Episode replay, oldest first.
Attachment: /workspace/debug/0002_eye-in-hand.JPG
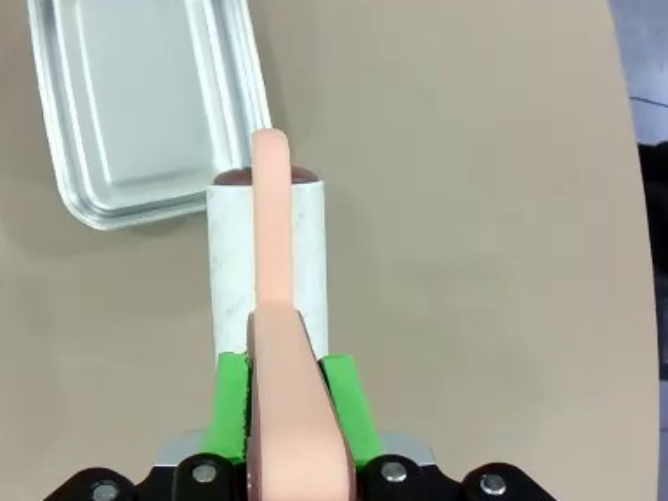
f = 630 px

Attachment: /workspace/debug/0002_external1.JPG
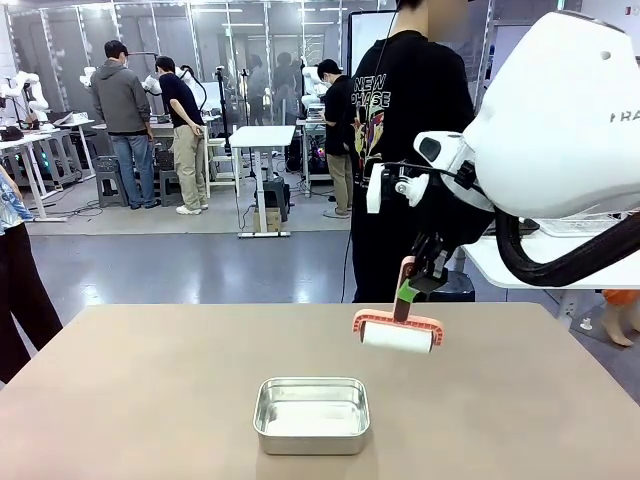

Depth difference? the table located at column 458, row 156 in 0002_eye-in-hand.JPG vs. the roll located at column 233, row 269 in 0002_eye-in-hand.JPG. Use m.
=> 0.267 metres
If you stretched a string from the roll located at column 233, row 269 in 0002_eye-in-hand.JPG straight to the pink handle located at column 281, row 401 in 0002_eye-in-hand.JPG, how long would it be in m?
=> 0.081 metres
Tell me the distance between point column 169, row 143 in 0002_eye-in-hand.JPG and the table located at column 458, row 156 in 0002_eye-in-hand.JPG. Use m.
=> 0.215 metres
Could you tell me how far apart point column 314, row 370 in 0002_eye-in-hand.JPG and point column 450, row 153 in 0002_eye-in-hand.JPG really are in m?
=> 0.353 metres
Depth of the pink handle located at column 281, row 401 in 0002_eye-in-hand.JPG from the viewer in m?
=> 0.127 metres
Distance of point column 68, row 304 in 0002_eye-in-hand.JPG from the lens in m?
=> 0.384 metres
